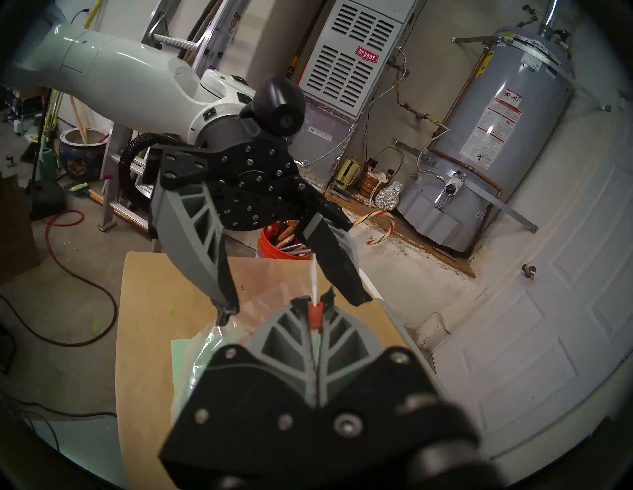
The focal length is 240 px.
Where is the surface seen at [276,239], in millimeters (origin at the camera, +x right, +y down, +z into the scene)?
(-229, -22, 1471)

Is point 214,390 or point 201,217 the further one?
point 201,217

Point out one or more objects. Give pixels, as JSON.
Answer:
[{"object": "water heater", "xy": [508, 113]}]

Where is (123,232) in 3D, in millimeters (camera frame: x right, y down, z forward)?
(-1160, -64, 1330)

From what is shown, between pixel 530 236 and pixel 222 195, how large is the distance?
170.0 centimetres

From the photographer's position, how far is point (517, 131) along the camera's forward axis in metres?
1.176

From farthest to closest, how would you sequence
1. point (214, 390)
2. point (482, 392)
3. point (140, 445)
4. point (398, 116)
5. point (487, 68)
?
point (398, 116) → point (487, 68) → point (482, 392) → point (140, 445) → point (214, 390)

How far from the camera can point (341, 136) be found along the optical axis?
4.733 feet

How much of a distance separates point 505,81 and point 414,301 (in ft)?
4.970

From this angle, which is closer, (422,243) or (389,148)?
(422,243)

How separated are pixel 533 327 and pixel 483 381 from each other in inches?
15.72

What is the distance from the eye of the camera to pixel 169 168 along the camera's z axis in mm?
126

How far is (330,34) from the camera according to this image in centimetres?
106.7

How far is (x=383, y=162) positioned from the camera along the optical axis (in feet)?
5.955

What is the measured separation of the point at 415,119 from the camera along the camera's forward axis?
1727 millimetres

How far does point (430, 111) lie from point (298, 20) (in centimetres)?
112.5

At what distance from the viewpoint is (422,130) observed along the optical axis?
5.743ft

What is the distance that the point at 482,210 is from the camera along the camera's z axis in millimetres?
1403
